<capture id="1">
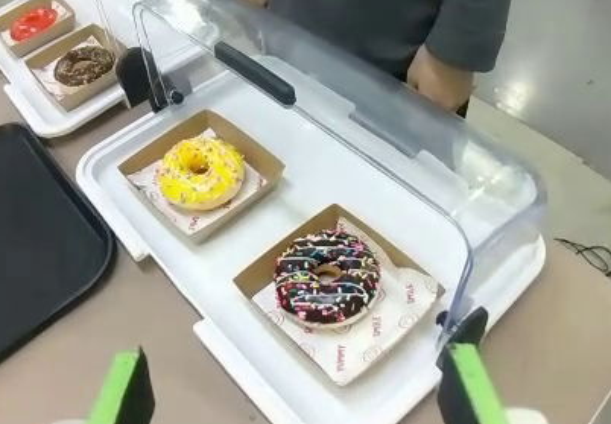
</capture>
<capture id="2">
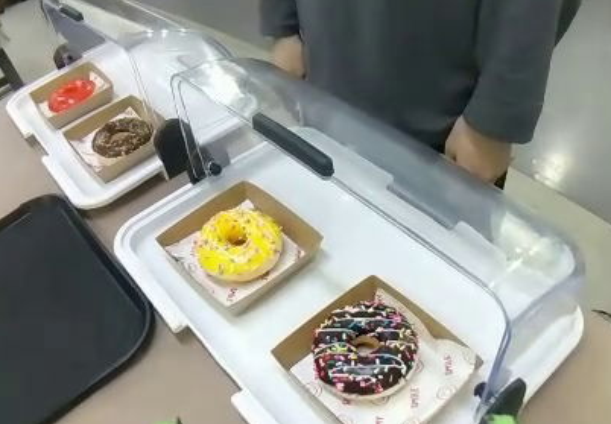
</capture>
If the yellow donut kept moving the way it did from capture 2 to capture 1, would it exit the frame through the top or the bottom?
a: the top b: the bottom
a
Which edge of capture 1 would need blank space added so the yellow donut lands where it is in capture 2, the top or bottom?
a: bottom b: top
b
